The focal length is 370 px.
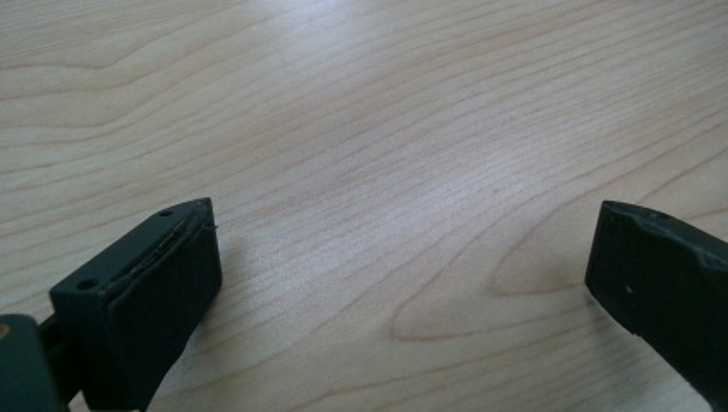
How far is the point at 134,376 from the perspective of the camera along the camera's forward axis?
0.194ft

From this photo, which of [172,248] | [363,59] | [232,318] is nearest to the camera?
[172,248]

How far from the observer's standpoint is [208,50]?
12.9 centimetres

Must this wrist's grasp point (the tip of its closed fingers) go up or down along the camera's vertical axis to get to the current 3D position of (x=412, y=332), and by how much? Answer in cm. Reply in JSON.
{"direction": "down", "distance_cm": 2.9}

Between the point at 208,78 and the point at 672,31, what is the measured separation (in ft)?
0.55

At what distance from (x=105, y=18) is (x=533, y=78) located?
6.09 inches

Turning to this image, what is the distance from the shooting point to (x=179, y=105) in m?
0.12

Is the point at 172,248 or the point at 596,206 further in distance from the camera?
the point at 596,206

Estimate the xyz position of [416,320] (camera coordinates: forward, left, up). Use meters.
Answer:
(0.092, -0.013, -0.028)

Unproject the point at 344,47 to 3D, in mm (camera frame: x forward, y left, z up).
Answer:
(131, 7, 56)

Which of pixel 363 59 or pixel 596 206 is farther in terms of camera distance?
pixel 363 59

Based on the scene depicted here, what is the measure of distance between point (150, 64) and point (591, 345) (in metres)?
0.16

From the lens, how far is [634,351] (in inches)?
3.54

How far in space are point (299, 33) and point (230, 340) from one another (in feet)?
0.34

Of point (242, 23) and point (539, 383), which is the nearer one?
point (539, 383)

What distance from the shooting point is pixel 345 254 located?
0.326 ft

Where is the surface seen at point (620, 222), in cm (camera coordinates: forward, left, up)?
(7.3, -5.1, -0.3)

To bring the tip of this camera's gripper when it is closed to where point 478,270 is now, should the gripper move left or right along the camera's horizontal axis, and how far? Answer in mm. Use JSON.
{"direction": "right", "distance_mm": 20}

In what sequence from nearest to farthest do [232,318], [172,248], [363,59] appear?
[172,248] → [232,318] → [363,59]

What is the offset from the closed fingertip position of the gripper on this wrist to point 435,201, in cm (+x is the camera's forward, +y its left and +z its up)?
(-0.5, -1.0, 0.3)

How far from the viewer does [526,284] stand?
9.7cm

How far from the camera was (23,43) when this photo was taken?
0.425 ft

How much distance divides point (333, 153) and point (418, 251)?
0.04 m

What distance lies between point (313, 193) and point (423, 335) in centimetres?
4.8

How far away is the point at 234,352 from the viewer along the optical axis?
0.291 ft

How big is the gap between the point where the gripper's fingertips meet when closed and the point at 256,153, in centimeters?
4.6

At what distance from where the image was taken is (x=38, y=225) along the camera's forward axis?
0.10 meters
